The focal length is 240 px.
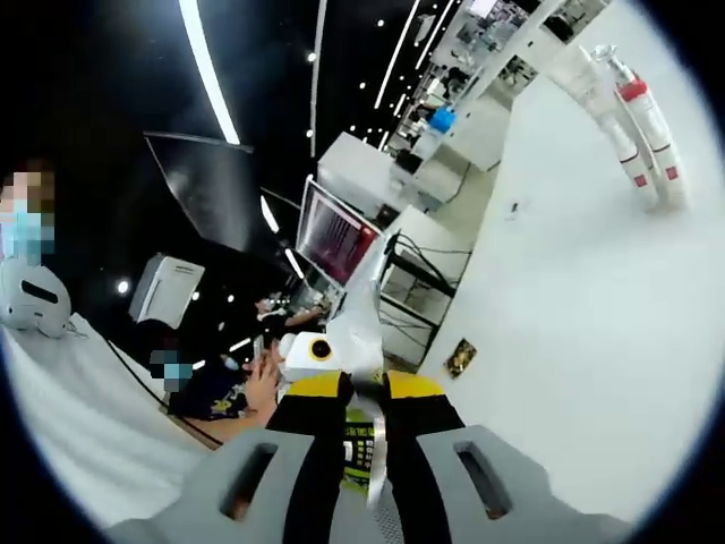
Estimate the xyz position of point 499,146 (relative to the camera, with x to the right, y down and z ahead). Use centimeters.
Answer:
(156.8, -141.4, 222.4)

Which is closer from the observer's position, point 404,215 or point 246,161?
point 246,161

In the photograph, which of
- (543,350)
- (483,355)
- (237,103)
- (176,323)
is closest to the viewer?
(543,350)

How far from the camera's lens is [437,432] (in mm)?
61

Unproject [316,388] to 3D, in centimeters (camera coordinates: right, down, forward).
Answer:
(-2.0, 5.0, 8.9)

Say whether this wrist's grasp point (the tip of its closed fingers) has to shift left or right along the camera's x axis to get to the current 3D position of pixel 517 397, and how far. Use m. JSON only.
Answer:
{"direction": "right", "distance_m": 0.167}

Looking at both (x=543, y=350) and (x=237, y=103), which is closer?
(x=543, y=350)

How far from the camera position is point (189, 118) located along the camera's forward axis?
4.755ft

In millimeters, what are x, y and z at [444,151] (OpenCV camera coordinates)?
(1293, -1887, 3411)

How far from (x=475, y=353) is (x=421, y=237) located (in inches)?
68.88

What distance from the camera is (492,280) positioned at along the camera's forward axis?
0.398 metres

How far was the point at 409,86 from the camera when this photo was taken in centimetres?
479.6

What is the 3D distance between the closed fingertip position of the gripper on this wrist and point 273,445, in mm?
84

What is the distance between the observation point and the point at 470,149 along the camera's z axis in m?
2.486

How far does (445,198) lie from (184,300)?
4.048 metres

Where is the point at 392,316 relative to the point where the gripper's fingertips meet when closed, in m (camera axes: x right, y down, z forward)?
(0.199, 0.317, 1.662)

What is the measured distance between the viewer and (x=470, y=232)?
2.356 metres

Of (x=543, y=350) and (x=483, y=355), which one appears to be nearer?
(x=543, y=350)

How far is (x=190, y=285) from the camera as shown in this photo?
7.640 ft

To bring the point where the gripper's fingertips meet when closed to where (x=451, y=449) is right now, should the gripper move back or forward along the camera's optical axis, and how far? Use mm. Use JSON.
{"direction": "back", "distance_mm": 77}

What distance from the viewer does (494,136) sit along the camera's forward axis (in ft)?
7.039

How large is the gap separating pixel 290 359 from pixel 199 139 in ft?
1.510

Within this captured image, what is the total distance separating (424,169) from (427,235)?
184.7 cm

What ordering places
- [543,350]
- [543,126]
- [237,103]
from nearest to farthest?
[543,350]
[543,126]
[237,103]

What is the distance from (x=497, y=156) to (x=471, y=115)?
2.044 feet

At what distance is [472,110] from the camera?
201.5 centimetres

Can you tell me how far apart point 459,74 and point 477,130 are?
3.180m
